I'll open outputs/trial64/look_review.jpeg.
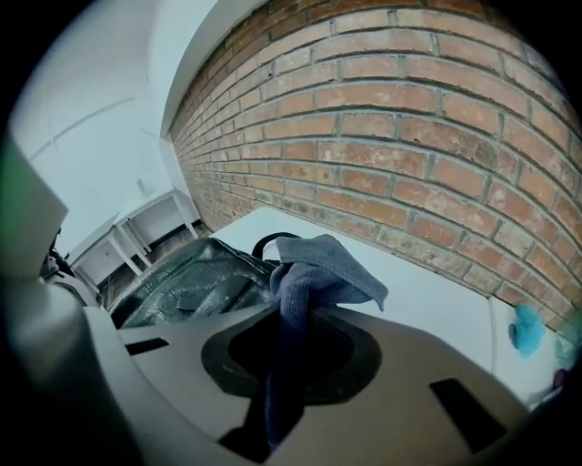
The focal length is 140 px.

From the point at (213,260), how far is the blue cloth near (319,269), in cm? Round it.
The distance of the point at (213,260) from the blue cloth near (319,269) is about 15 centimeters.

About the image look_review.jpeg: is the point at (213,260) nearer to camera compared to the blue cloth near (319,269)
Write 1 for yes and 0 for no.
0

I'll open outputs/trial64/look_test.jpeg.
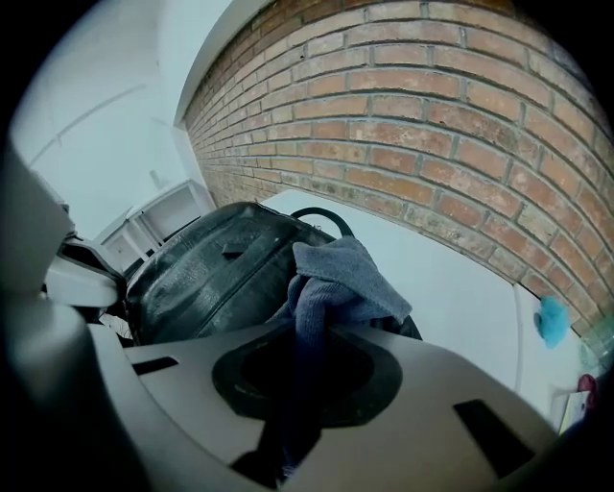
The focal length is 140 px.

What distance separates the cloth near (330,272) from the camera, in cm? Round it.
The cloth near (330,272) is at a depth of 11 centimeters.

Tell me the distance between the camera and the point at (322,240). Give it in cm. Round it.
The point at (322,240) is at a depth of 16 centimeters.

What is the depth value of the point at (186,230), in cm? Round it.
In camera coordinates, the point at (186,230) has a depth of 18 centimeters.

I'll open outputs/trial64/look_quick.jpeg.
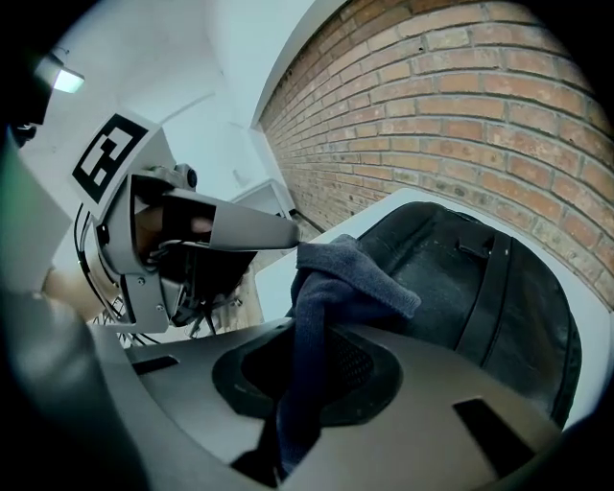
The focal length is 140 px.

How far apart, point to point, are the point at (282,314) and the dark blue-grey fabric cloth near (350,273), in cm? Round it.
Measured point to point, the point at (282,314) and the dark blue-grey fabric cloth near (350,273) are 21 centimeters apart.

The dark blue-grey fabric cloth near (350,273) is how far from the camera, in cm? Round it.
The z-distance from the camera to the dark blue-grey fabric cloth near (350,273) is 10 centimeters.

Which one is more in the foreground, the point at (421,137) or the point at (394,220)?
Between the point at (421,137) and the point at (394,220), the one closer to the camera is the point at (394,220).

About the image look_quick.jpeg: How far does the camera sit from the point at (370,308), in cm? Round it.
The point at (370,308) has a depth from the camera of 10 centimeters.

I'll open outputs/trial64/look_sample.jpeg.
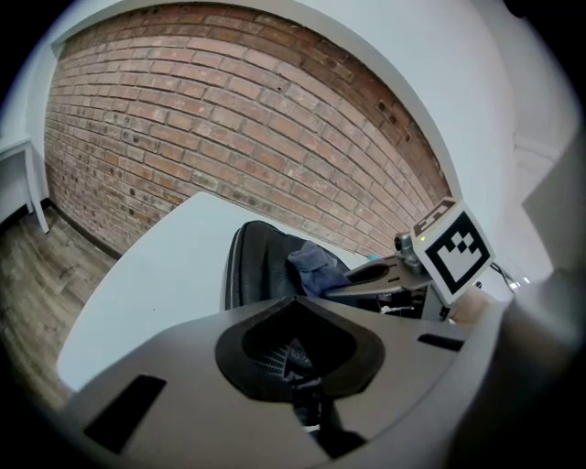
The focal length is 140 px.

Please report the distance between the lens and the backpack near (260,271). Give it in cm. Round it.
Relative to the camera, the backpack near (260,271) sits at a depth of 16 centimeters.

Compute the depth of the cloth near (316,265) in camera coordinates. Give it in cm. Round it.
From where the picture was taken, the cloth near (316,265) is about 18 centimeters away.

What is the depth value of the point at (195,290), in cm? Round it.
Measured from the camera, the point at (195,290) is 20 centimeters away.

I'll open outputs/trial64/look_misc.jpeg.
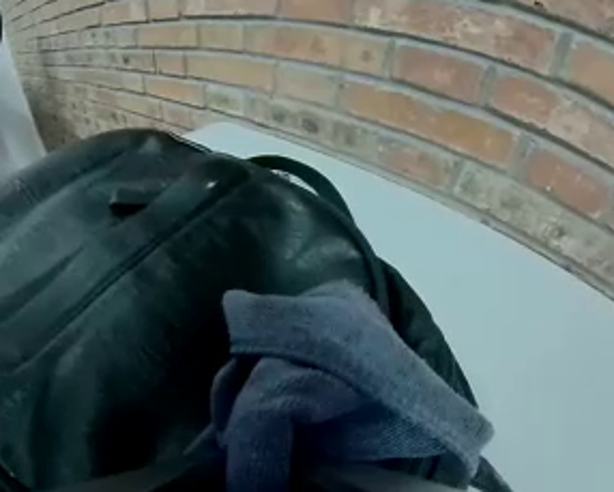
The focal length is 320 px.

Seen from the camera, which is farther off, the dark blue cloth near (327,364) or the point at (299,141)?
Of the dark blue cloth near (327,364) and the point at (299,141), the more distant from the viewpoint is the point at (299,141).

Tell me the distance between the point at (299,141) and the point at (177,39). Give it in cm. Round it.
As the crow flies, the point at (299,141) to the point at (177,39) is 34 centimeters.

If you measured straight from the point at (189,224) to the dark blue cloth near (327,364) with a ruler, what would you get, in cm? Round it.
The vector from the point at (189,224) to the dark blue cloth near (327,364) has a length of 11 centimeters.

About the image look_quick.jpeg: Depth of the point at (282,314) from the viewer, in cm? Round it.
The point at (282,314) sits 26 centimeters from the camera.

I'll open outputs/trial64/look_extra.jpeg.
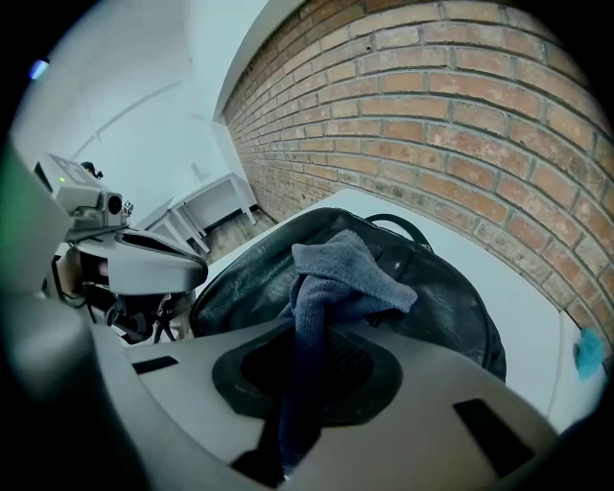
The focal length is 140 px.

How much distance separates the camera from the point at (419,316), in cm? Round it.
The distance between the lens and the point at (419,316) is 10 centimeters.

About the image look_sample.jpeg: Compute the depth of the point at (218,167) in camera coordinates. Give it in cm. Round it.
Seen from the camera, the point at (218,167) lies at a depth of 44 centimeters.

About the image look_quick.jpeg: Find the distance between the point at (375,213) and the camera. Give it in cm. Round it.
The camera sees the point at (375,213) at a depth of 40 centimeters.

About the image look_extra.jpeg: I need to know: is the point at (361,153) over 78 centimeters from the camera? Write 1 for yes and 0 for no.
0

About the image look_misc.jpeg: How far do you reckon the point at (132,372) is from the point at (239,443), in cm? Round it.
In the real scene, the point at (132,372) and the point at (239,443) are separated by 6 centimeters, point to point.

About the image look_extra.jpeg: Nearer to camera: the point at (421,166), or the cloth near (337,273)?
Of the point at (421,166) and the cloth near (337,273), the camera is closer to the cloth near (337,273).

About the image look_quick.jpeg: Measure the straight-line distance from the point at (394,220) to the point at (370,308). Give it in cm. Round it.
A straight line from the point at (394,220) to the point at (370,308) would be 12 centimeters long.

